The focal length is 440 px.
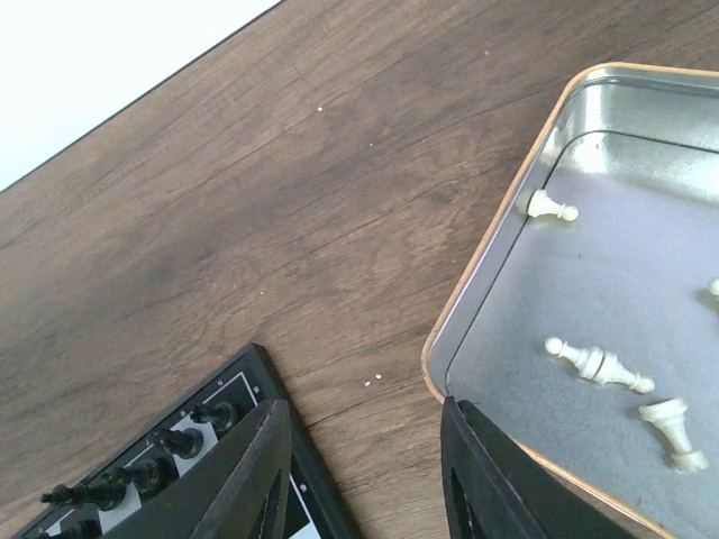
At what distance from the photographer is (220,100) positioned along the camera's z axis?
1.379ft

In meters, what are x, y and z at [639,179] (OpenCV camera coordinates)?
(0.155, -0.050, 0.238)

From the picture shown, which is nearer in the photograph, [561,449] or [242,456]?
[242,456]

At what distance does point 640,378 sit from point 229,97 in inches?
15.59

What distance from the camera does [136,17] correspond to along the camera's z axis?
17.42 inches

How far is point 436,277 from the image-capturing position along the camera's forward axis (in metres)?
0.265

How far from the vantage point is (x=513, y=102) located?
11.46 inches

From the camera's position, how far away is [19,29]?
42.0cm

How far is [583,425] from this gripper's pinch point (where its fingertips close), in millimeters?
157

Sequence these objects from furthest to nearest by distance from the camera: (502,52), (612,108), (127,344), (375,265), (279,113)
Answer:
(279,113)
(127,344)
(502,52)
(375,265)
(612,108)

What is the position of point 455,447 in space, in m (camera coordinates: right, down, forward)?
(0.019, 0.035, 0.086)

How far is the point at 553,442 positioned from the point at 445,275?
10.5 cm

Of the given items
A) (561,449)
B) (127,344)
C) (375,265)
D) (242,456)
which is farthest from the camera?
(127,344)

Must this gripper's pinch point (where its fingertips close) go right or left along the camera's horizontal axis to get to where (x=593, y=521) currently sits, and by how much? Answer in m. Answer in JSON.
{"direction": "right", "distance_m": 0.027}

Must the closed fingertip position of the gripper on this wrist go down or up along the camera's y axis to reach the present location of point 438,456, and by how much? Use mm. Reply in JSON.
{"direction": "down", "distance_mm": 63}

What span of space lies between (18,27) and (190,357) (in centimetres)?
37.5

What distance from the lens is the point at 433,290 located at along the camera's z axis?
10.38 inches

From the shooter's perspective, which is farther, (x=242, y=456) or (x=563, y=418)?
(x=563, y=418)

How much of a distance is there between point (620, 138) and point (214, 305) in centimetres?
28.5

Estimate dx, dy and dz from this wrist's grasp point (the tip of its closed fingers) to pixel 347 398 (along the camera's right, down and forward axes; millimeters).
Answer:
(-7, 41, 163)

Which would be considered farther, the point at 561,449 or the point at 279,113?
the point at 279,113

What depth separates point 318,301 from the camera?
0.956 feet

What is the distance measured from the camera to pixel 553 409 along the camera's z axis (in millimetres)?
213

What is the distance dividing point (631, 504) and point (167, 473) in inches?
9.78

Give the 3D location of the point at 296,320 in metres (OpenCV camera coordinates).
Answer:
(-0.041, 0.034, 0.292)

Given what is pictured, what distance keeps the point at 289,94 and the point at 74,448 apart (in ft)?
1.085

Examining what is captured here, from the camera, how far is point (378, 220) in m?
0.298
